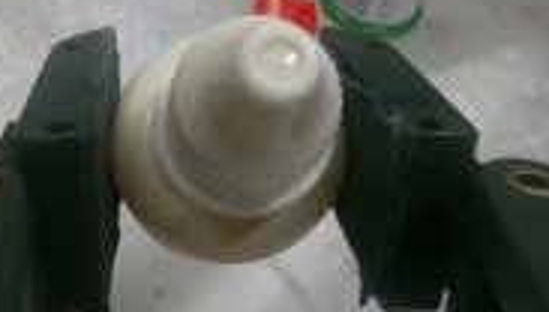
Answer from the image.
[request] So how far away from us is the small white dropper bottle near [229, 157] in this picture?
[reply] Around 8.4 cm.
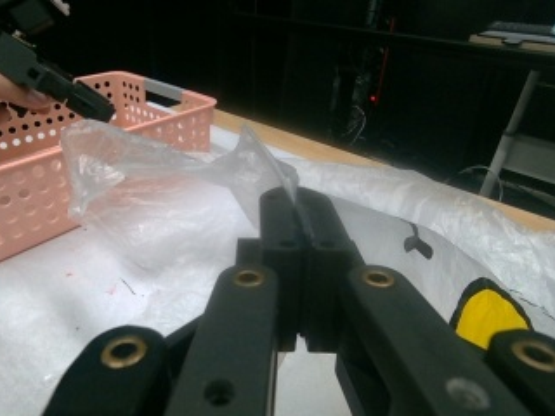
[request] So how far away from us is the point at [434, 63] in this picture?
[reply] Around 168.5 cm.
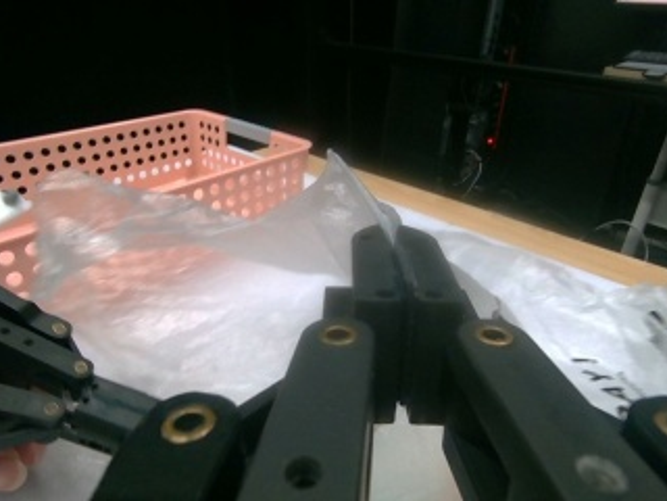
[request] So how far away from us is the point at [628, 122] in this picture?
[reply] Around 145.0 cm.
